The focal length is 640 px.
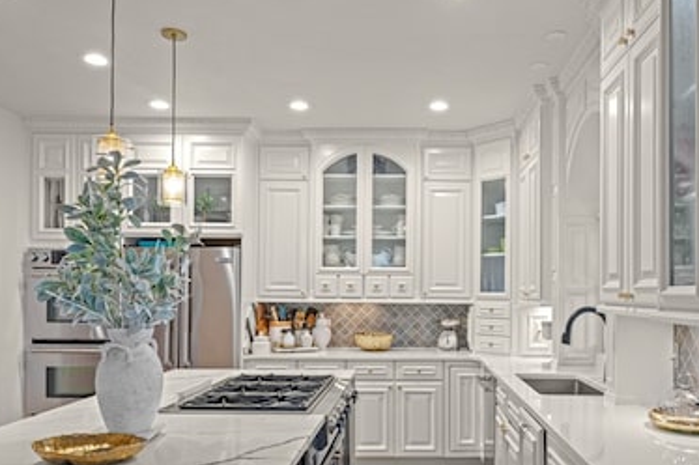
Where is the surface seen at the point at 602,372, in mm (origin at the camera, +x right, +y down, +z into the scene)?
(1379, 761, 3317)

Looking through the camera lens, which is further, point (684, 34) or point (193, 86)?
point (193, 86)

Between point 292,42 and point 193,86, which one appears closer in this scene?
point 292,42

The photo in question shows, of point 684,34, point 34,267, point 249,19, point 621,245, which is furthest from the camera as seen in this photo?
point 34,267

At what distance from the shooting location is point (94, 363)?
5.07m

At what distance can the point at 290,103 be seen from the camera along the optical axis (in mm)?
4744

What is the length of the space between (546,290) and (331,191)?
214cm

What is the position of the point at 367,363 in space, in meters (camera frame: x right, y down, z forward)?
(0.14, 1.02, 4.93)

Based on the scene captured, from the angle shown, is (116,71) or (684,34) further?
(116,71)

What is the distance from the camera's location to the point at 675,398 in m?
2.11

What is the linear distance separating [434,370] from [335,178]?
5.90 feet

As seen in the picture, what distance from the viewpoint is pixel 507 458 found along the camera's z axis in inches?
127

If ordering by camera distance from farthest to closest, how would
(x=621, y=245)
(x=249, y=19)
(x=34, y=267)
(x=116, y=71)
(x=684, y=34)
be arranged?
(x=34, y=267), (x=116, y=71), (x=249, y=19), (x=621, y=245), (x=684, y=34)

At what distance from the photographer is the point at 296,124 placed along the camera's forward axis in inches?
208

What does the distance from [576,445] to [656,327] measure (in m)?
0.93

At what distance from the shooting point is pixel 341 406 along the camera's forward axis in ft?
9.63

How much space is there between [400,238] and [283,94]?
154 cm

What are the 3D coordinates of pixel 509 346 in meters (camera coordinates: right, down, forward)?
(1.25, 0.89, 4.86)

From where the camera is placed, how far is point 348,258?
5.39 meters

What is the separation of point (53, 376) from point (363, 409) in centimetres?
238

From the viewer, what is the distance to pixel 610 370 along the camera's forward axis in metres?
2.65

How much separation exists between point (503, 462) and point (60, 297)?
2.44 meters

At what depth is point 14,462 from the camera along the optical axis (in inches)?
71.6
